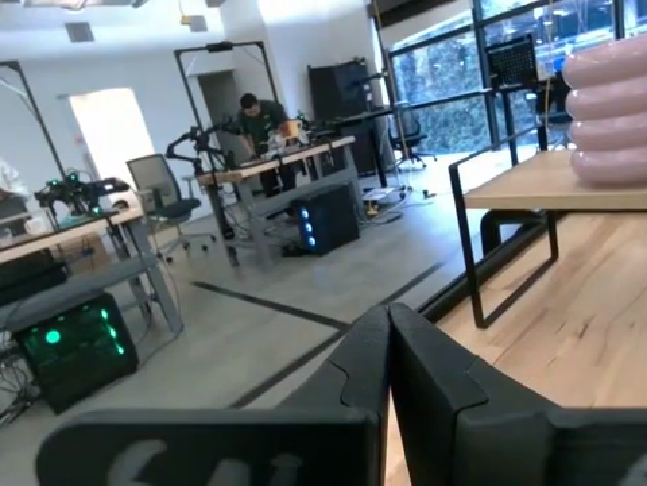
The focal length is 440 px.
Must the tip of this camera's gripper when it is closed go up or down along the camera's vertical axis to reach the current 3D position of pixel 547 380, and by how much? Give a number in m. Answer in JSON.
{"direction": "down", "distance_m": 0.097}

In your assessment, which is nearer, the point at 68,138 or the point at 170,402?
the point at 170,402

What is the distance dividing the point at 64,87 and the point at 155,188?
1.249m

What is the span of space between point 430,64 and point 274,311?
10.718 feet

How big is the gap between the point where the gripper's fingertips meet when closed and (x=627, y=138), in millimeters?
302

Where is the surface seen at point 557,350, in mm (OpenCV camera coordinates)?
(219, 100, 395)

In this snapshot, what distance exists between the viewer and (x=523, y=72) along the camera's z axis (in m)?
3.724

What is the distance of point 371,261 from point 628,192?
286.1cm

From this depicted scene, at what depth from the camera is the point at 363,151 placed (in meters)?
4.519

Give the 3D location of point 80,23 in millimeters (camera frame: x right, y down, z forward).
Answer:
(-2205, -1990, 4058)

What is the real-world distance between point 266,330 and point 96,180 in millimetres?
1326

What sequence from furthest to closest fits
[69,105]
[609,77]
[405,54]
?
[405,54] → [69,105] → [609,77]

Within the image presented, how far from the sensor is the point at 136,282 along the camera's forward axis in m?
2.787

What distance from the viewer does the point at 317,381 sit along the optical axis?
66 mm

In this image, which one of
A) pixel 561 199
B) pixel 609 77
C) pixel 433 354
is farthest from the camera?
pixel 561 199

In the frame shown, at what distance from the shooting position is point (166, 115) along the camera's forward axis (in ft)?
14.665

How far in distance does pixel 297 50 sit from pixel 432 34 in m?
1.400

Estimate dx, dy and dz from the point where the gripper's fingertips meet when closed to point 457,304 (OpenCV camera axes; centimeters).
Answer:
(14.9, 5.5, 41.7)

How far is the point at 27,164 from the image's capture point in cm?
372.0

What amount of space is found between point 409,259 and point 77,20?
3676 mm

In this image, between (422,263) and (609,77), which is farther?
(422,263)

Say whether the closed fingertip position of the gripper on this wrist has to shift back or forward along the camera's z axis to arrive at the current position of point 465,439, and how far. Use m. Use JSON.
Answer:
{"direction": "back", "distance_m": 0.055}

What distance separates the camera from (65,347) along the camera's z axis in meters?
2.175

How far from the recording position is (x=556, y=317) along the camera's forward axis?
444mm

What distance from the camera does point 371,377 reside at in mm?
67

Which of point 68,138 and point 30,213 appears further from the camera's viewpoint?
point 68,138

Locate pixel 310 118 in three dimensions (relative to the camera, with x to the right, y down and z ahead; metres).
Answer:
(-0.116, -1.187, 4.181)
